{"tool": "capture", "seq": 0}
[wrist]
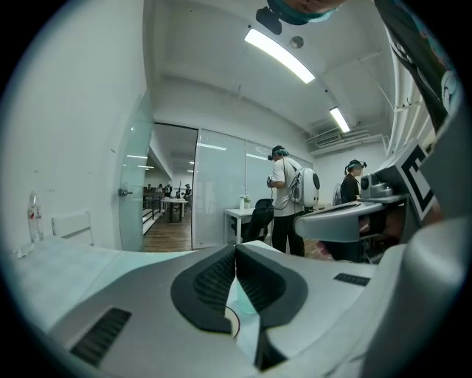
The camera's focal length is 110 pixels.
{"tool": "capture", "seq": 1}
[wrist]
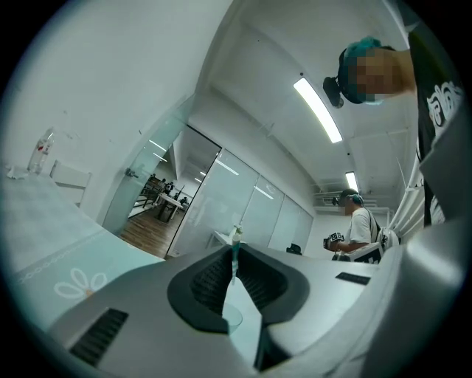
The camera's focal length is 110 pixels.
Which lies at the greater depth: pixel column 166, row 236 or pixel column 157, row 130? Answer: pixel column 166, row 236
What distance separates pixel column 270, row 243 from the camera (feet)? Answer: ~9.0 feet
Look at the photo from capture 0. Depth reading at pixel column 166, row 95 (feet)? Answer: ~5.5 feet
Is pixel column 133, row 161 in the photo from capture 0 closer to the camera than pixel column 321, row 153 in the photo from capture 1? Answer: yes
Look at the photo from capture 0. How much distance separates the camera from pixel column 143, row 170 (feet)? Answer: ~4.9 feet
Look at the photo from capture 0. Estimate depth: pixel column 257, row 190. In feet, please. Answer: ~8.5 feet
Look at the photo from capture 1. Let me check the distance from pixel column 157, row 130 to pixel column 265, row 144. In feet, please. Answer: ~8.2 feet
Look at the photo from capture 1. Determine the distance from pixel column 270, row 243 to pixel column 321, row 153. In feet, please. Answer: ~9.0 feet
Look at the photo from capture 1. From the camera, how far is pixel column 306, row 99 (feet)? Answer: ~3.7 feet
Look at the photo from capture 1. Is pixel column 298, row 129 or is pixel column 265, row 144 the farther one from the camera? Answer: pixel column 265, row 144
